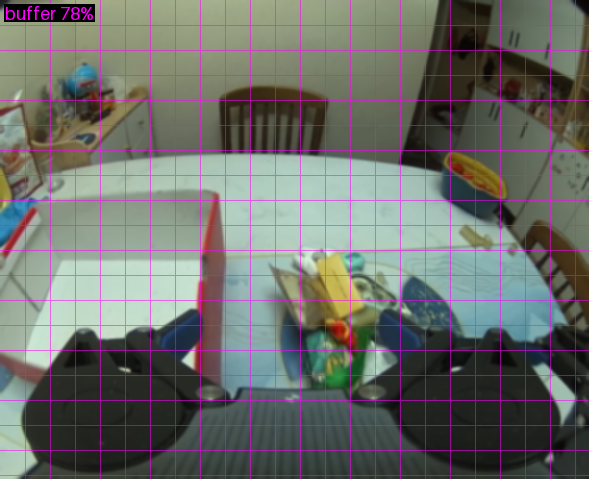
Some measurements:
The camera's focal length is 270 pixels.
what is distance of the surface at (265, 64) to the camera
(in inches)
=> The camera is 38.0 inches from the surface at (265, 64).
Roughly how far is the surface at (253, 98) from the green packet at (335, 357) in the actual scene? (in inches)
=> ~41.4 inches
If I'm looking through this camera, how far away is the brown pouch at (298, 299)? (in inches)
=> Close to 10.5 inches.
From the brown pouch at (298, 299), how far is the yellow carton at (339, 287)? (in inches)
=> That's roughly 2.0 inches.
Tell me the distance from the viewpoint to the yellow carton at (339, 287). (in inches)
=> 11.4 inches, roughly.
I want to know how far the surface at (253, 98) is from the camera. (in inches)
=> About 39.3 inches from the camera.
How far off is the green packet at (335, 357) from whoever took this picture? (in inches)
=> Estimated at 9.2 inches.
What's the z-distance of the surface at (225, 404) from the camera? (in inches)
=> It's roughly 2.2 inches from the lens.
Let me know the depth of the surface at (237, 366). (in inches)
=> The surface at (237, 366) sits about 10.4 inches away.
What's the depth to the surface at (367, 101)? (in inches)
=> Around 45.3 inches.
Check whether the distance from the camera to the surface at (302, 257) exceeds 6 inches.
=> Yes.
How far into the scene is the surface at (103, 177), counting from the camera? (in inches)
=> It's roughly 19.3 inches from the lens.
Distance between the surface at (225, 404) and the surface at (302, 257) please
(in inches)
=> approx 12.0 inches
